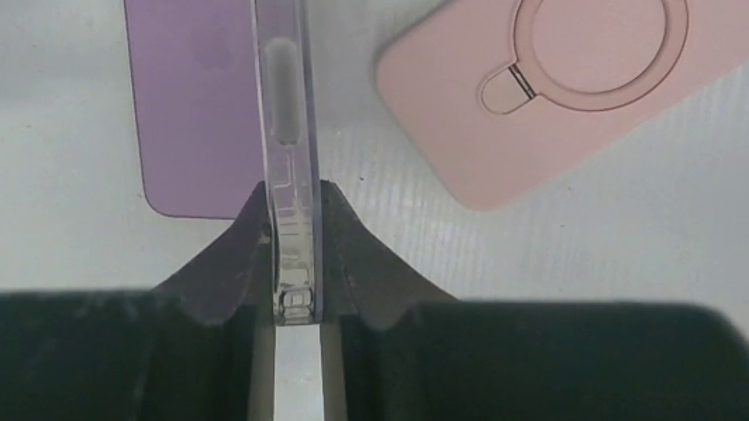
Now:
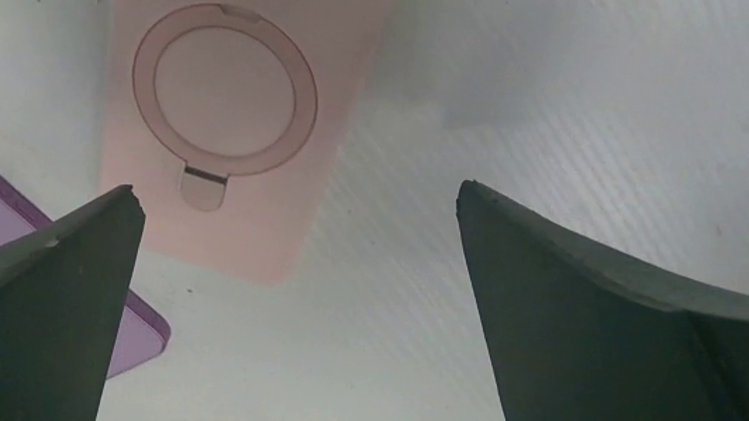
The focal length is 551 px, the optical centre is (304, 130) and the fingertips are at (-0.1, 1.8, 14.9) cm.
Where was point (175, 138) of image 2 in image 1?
[526, 36]
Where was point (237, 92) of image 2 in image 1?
[611, 36]
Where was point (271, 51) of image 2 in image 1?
[664, 28]
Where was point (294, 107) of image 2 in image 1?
[639, 76]
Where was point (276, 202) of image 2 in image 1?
[553, 139]
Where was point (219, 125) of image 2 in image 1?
[572, 51]
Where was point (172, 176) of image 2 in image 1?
[491, 65]
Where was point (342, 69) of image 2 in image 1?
[697, 73]
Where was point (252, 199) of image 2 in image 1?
[537, 124]
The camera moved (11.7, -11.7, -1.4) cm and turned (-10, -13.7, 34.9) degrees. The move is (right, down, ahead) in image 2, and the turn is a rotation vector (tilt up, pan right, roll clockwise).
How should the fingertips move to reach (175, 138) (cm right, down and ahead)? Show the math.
In image 1: (526, 36)
Lens distortion: small
With the camera's turn undone = (526, 36) rotated by (10, 13.7, -34.9) degrees = (562, -259)
Parallax in y = -259 − 138 = -397 px
Pixels from centre = -259 − 130 = -389 px
Depth = (focal length × move down − pixels from centre × move ahead) ÷ parallax = (551 × (-11.7) − (-389) × (-1.4)) ÷ (-397) = (-6446.7 − 544.6) ÷ (-397) = -6991.3 ÷ (-397) = 17.6 cm
Right of the camera = (x − centre x) × depth ÷ focal length = (175 − 304) × 17.6 ÷ 551 = -4.1 cm
Down from the camera = (y − centre y) × depth ÷ focal length = (138 − 130) × 17.6 ÷ 551 = 0.3 cm
Offset = (right, down, depth) − fingertips = (-4.1, 0.3, 17.6) − (-0.1, 1.8, 14.9) = (-4.0, -1.5, 2.7) cm
Is that point where the fingertips would close? no
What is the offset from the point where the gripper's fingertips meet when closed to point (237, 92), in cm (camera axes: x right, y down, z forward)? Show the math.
In image 1: (611, 36)
Lens distortion: small
With the camera's turn undone = (611, 36) rotated by (10, 13.7, -34.9) degrees = (662, -338)
Parallax in y = -338 − 92 = -430 px
Pixels from centre = -338 − 130 = -468 px
Depth = (focal length × move down − pixels from centre × move ahead) ÷ parallax = (551 × (-11.7) − (-468) × (-1.4)) ÷ (-430) = (-6446.7 − 655.2) ÷ (-430) = -7101.9 ÷ (-430) = 16.5 cm
Right of the camera = (x − centre x) × depth ÷ focal length = (237 − 304) × 16.5 ÷ 551 = -2.0 cm
Down from the camera = (y − centre y) × depth ÷ focal length = (92 − 130) × 16.5 ÷ 551 = -1.1 cm
Offset = (right, down, depth) − fingertips = (-2.0, -1.1, 16.5) − (-0.1, 1.8, 14.9) = (-1.9, -2.9, 1.6) cm
Is that point where the fingertips would close? no
